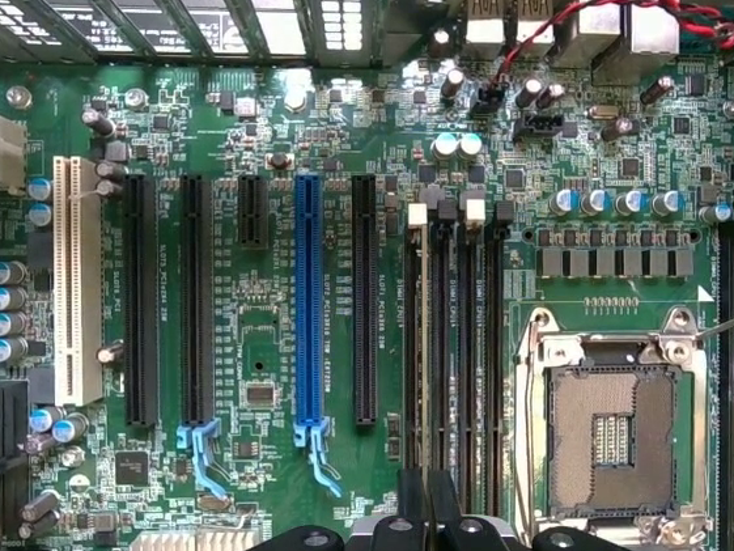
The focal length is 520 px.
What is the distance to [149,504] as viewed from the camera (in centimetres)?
19.3

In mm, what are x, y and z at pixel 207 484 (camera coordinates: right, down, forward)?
(-55, 72, 177)

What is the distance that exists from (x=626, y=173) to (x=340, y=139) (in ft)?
0.367

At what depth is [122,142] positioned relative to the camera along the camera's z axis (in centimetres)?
19.6

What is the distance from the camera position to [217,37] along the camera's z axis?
0.182 meters

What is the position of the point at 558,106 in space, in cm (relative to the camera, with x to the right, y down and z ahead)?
(7.4, -6.6, 19.9)

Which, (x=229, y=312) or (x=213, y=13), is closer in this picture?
(x=213, y=13)

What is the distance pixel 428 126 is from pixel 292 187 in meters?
0.057

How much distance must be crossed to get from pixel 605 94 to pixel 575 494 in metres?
0.156

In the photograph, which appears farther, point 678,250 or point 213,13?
point 678,250

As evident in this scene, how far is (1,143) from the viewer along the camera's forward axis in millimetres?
181

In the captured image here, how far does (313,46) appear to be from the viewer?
183 mm

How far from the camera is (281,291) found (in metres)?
0.196

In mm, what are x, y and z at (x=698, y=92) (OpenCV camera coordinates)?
(131, -73, 199)

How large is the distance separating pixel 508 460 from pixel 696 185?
0.131 meters

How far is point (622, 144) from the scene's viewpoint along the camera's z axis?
199 millimetres

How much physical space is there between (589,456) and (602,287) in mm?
66

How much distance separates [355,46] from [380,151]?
0.037 m

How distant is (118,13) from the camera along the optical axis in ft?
0.540

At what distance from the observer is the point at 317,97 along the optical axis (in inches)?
7.79

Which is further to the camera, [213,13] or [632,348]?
[632,348]
